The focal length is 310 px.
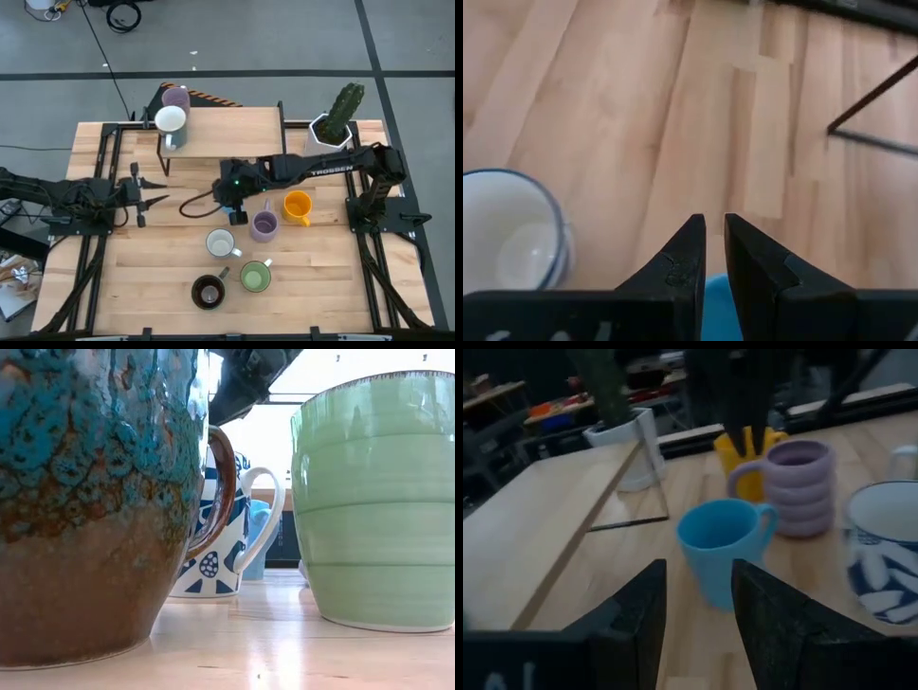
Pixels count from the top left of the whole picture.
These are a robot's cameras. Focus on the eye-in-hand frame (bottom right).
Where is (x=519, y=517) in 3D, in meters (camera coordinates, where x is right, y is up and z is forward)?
(-0.191, 0.003, 0.332)

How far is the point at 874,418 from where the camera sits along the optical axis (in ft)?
2.124

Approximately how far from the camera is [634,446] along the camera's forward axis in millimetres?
430

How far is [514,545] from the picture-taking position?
0.918ft

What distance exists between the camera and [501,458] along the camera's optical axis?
3327 mm

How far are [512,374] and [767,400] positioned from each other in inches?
153.92

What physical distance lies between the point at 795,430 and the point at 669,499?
1.060 ft

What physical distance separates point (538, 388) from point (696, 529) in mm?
3642

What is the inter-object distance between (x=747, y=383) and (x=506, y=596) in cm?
23.4

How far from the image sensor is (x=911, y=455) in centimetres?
34.7

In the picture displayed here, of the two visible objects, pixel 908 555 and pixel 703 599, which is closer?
pixel 908 555

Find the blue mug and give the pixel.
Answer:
[721, 546]

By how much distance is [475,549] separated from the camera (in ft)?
0.965

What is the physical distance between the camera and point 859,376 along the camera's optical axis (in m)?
0.623

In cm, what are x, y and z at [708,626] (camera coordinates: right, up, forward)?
(1.9, -11.5, 33.1)

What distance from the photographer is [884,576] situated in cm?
24.4

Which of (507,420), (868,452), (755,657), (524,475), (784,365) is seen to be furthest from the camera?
(507,420)

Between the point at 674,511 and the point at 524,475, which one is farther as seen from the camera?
the point at 674,511
